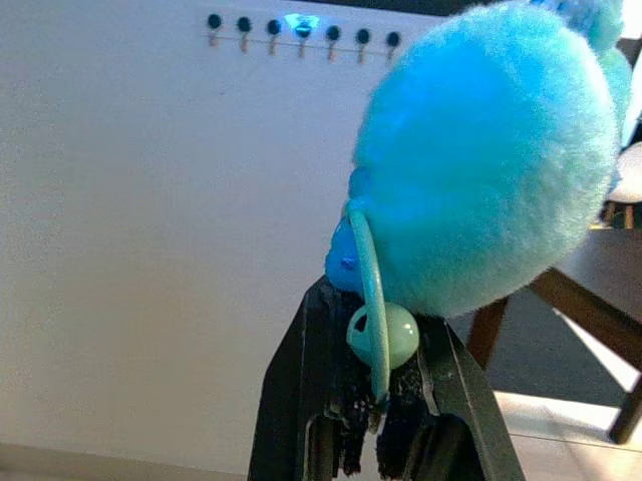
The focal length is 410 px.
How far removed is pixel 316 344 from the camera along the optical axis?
76mm

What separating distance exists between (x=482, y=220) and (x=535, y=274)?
0.017 meters

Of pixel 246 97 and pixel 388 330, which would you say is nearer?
pixel 388 330

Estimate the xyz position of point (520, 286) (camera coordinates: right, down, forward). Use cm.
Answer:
(3.9, 1.0, 7.9)

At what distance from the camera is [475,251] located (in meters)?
0.073

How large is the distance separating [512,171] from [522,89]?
14 millimetres

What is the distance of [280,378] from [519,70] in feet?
0.219

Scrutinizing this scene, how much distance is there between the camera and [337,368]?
72mm

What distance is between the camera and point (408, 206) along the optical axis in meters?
0.075

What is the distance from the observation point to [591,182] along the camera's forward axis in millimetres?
72

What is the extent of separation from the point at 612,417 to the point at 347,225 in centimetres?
133.0

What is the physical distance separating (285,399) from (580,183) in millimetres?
63

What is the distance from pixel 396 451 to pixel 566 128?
0.062m

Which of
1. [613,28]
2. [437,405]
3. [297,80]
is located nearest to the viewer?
[437,405]

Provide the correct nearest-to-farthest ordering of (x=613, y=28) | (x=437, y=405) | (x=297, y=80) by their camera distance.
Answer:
(x=437, y=405) → (x=613, y=28) → (x=297, y=80)

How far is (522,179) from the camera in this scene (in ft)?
0.227

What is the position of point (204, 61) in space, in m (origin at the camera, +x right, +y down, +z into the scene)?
(-0.146, -0.218, 0.506)

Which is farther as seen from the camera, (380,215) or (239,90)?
(239,90)

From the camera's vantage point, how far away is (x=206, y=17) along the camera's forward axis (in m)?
0.481

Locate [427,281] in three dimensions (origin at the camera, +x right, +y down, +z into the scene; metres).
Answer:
(0.020, 0.008, 0.076)

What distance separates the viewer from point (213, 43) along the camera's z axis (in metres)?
0.496

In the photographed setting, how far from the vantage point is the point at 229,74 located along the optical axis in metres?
0.511
